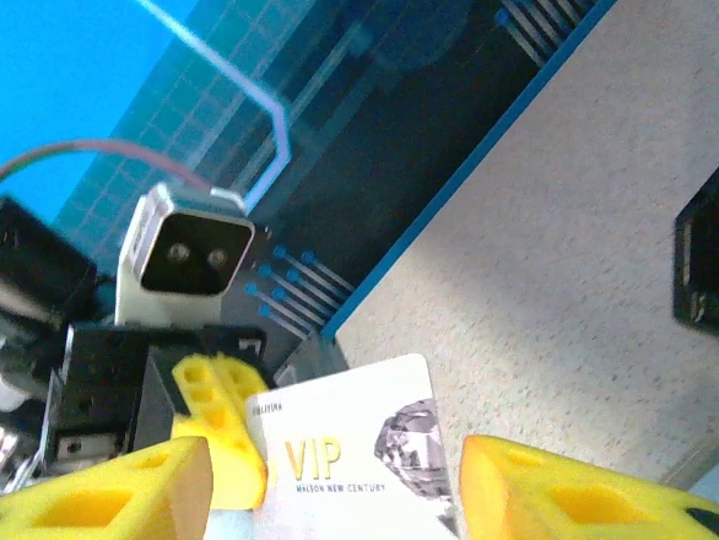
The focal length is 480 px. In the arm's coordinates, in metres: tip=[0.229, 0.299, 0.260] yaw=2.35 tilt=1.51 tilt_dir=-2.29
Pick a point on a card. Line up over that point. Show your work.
Card: at (351, 474)
Where the gripper would land: (463, 534)
Gap right in the picture ≈ -0.025 m
Gap up in the picture ≈ 0.025 m
Picture right, in the arm's axes = (cos(yaw), sin(yaw)) = (cos(2.35), sin(2.35)) = (-0.703, 0.711)
Picture up, in the arm's axes = (-sin(yaw), cos(yaw)) = (-0.711, -0.703)
Move = gap right × picture right + gap up × picture up = -0.025 × (-0.703, 0.711) + 0.025 × (-0.711, -0.703) = (0.000, -0.035) m
Goal = tip + move = (0.229, 0.299) + (0.000, -0.035) = (0.229, 0.264) m
Length of the move = √(0.000² + (-0.035)²) = 0.035 m
Lined up before the move (within 0.02 m)? 0.035 ≥ 0.02, so no
